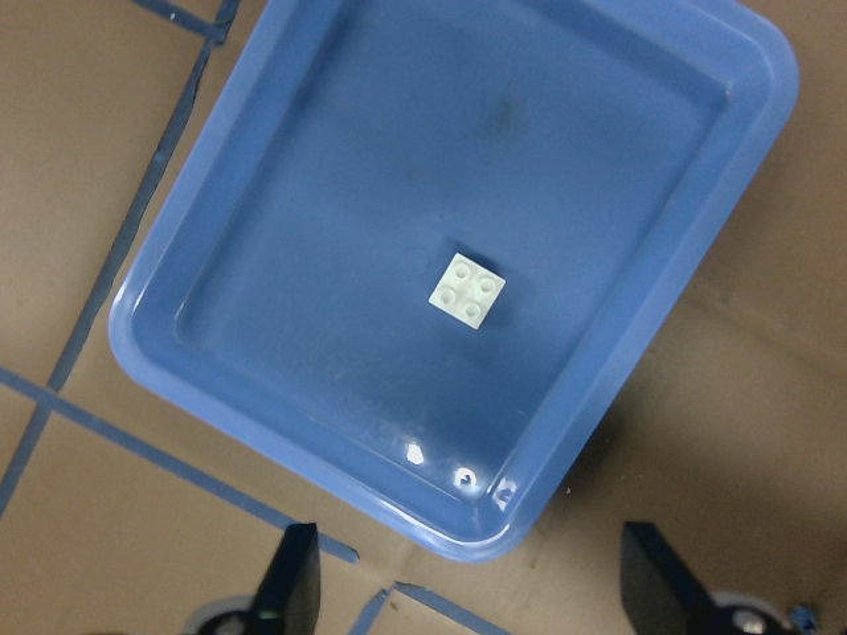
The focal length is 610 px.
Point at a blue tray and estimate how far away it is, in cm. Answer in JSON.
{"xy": [572, 144], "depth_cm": 35.0}
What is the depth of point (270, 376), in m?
0.37
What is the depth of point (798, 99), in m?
0.34
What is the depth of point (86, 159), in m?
0.36
